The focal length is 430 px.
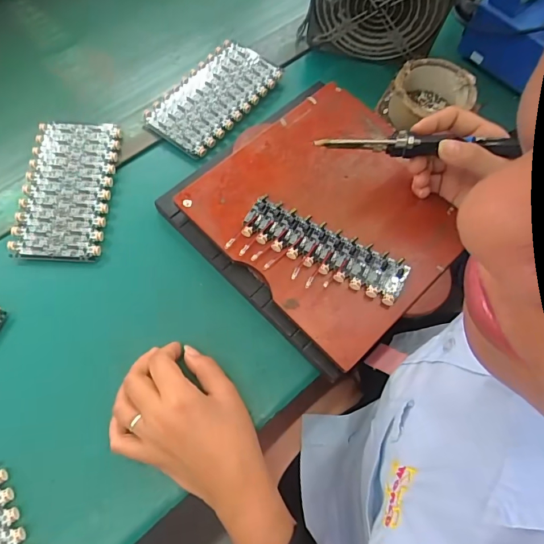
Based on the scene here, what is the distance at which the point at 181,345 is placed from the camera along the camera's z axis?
15.35 inches

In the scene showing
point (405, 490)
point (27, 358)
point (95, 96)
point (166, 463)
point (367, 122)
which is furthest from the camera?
point (95, 96)

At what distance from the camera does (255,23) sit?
597 mm

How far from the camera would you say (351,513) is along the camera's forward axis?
468 millimetres

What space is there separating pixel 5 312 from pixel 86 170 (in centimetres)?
16.5

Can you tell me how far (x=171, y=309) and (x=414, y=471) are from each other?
0.843 feet

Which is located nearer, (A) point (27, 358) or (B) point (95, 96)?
(A) point (27, 358)

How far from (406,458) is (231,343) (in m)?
0.192

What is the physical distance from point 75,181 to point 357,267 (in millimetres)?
305

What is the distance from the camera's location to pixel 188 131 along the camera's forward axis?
48.7cm

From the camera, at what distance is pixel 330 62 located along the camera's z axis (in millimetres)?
554

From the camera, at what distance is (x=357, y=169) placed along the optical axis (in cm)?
44.4

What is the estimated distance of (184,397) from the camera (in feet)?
1.106

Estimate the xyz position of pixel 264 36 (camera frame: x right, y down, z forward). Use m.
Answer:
(-0.009, -0.307, 0.566)

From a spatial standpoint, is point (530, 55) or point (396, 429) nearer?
point (396, 429)

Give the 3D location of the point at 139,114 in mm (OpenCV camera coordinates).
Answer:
(-156, -185, 508)

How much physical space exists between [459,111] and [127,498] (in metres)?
0.437

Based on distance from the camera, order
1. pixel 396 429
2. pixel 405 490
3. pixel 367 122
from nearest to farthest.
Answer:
pixel 405 490 < pixel 396 429 < pixel 367 122

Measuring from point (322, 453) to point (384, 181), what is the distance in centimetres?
30.6

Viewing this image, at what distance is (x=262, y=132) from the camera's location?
460 millimetres

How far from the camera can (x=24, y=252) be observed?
1.396ft

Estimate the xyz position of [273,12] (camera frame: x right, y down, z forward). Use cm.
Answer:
(0.2, -36.4, 60.7)
